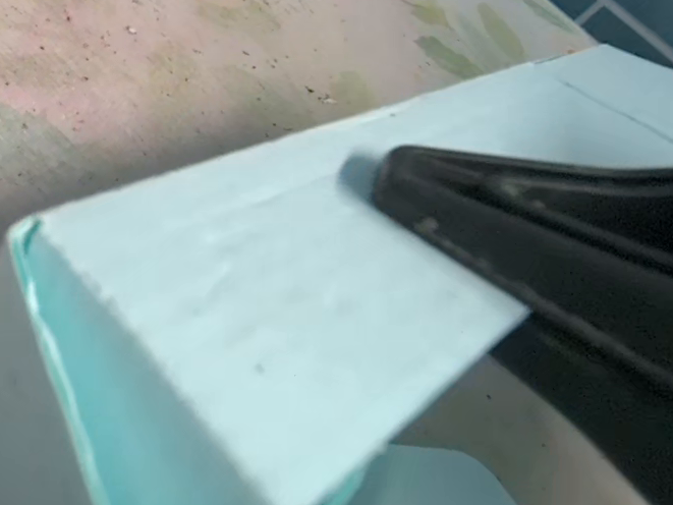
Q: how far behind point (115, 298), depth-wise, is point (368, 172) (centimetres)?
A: It's 4.4 centimeters farther away.
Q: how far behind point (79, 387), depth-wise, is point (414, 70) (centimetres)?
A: It's 33.2 centimeters farther away.
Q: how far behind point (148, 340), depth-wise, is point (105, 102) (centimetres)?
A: It's 16.8 centimeters farther away.
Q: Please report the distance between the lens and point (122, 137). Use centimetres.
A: Roughly 23.1 centimeters from the viewpoint.
